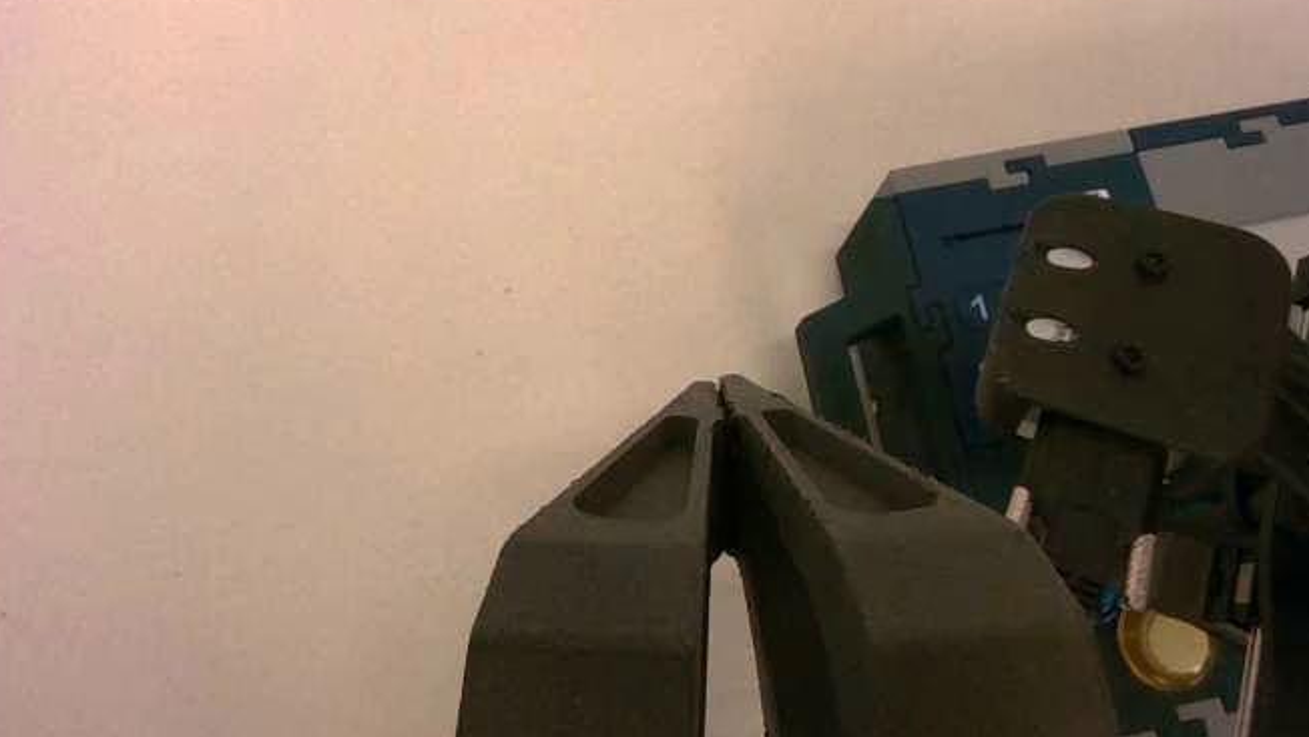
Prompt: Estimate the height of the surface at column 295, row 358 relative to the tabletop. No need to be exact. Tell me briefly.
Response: Its height is 0cm.

